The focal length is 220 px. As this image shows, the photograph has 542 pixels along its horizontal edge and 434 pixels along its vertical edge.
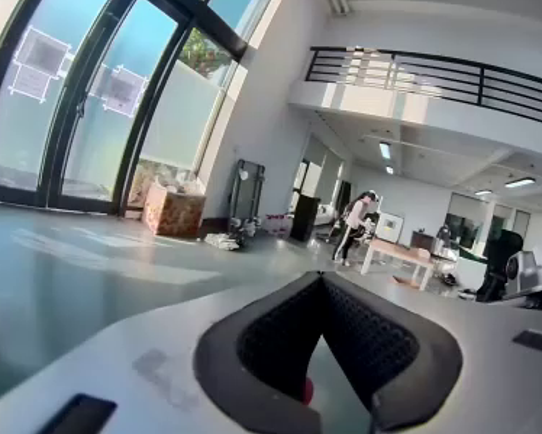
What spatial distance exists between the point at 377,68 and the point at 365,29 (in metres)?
1.006

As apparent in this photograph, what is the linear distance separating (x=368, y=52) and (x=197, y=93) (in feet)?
9.544

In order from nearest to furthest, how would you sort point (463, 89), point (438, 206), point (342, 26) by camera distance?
point (463, 89)
point (342, 26)
point (438, 206)

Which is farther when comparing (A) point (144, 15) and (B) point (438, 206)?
(B) point (438, 206)

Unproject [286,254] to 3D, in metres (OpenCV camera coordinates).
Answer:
(0.203, 0.526, 3.107)

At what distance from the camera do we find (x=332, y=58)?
319.6 cm

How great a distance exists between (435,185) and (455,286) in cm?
273.1

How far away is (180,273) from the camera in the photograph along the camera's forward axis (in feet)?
6.078

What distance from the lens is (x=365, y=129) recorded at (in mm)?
4189

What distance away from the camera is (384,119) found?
2.713 metres

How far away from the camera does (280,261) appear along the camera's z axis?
2780 mm

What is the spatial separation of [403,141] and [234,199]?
3.470 meters

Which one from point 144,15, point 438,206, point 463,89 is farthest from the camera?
point 438,206

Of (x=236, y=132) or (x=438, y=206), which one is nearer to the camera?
(x=236, y=132)

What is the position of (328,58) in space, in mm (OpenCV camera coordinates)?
(963, -2877, 3251)

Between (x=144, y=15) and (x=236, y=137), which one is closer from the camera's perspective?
(x=144, y=15)

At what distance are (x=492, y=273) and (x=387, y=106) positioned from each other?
8.369 ft

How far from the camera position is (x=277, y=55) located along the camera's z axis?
2.926 metres

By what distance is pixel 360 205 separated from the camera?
3615mm

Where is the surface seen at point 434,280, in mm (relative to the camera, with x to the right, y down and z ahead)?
(3353, 1538, 3942)

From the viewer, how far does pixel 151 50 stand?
187.9 cm

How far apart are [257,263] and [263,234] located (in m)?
1.251

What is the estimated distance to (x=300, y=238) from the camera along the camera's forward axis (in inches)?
188.75
